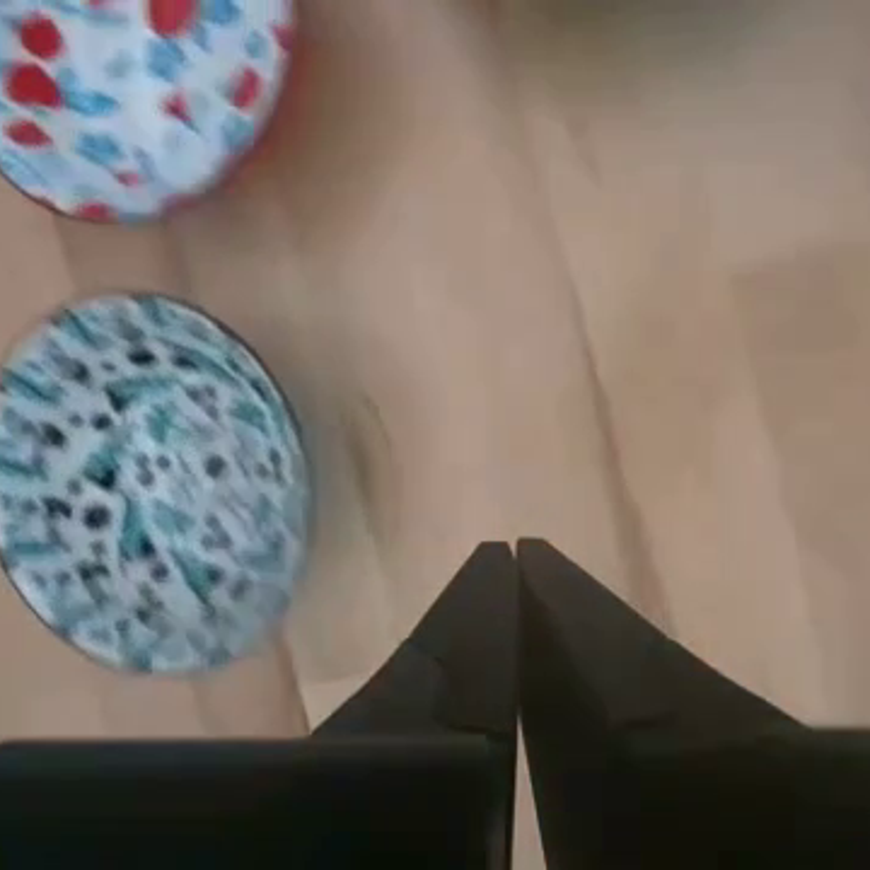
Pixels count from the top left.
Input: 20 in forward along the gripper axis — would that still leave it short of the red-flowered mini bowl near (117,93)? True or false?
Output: false
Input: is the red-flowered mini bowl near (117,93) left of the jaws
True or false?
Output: true
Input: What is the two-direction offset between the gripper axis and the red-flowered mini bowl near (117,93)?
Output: left by 4.9 in, up by 2.9 in
